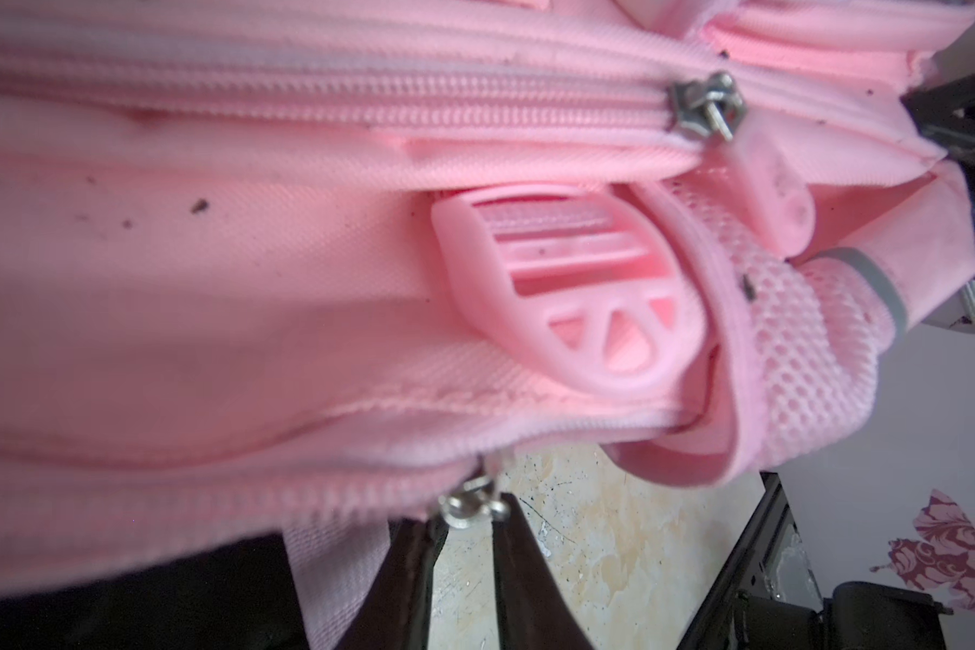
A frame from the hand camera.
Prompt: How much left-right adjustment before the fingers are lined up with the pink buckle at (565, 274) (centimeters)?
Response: My estimate is 2.0 centimeters right.

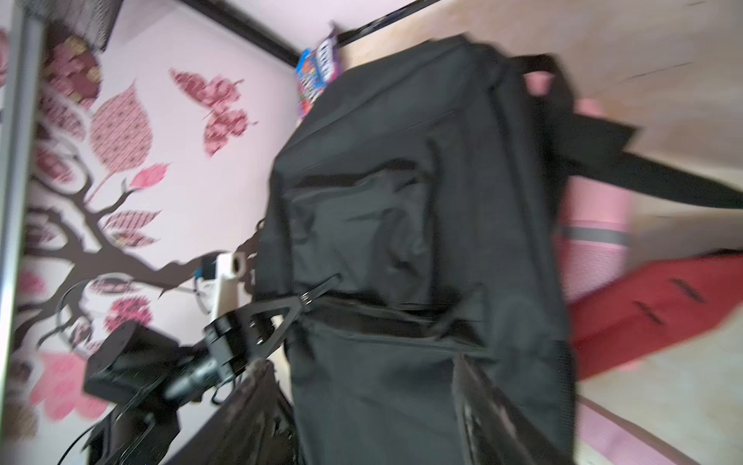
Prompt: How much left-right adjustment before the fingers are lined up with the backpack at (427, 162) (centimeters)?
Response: My estimate is 4.7 centimeters right.

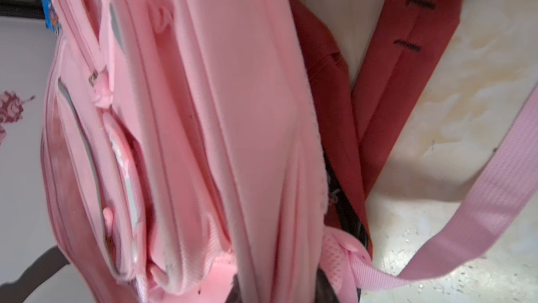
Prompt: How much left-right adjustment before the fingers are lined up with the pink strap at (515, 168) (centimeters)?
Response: My estimate is 13.5 centimeters right.

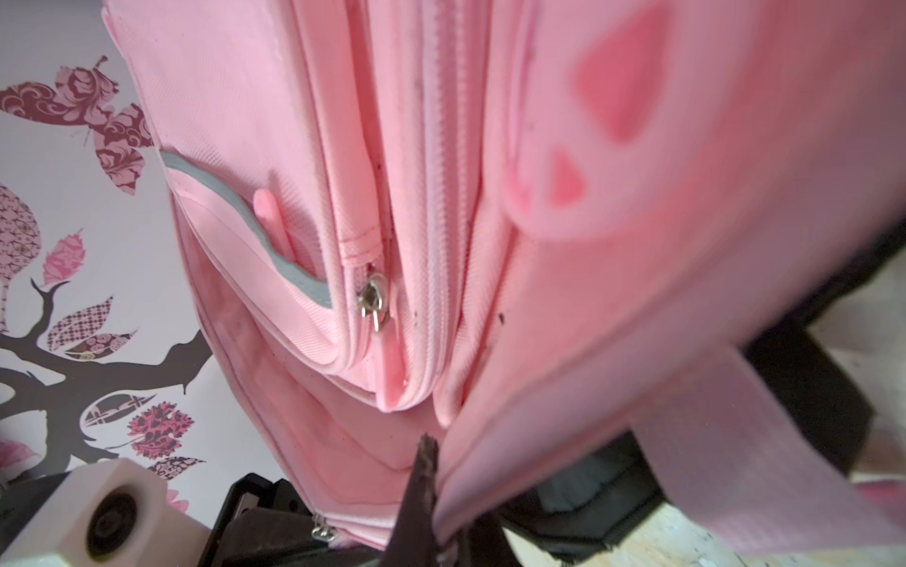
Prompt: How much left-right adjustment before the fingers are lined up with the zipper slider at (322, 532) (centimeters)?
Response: My estimate is 6.0 centimeters left.

